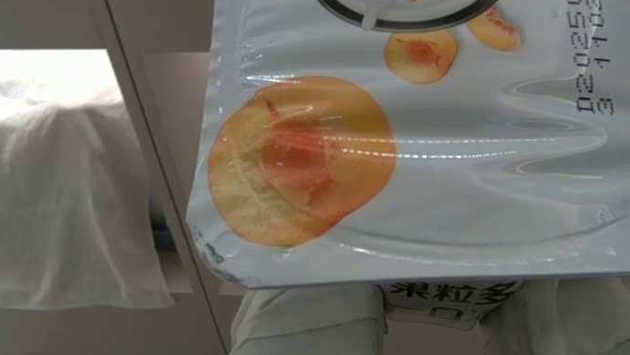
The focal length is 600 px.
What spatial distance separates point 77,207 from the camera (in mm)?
839

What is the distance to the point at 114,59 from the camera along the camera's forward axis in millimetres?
587

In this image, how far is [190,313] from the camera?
888mm

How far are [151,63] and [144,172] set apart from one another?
0.886 feet

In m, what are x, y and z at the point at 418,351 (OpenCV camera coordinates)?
(0.158, 0.261, 0.907)

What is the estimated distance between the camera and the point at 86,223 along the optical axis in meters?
0.841

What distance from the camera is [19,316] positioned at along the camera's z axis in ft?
3.059

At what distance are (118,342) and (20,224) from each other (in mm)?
236

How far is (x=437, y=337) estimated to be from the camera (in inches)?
33.84

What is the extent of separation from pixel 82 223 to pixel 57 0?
381mm

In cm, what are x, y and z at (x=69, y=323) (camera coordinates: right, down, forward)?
(-36.2, 21.5, 93.6)

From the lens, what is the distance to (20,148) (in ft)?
2.724

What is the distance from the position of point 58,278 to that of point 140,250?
12.1 cm

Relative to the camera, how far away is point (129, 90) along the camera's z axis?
2.009ft

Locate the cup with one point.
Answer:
(452, 61)
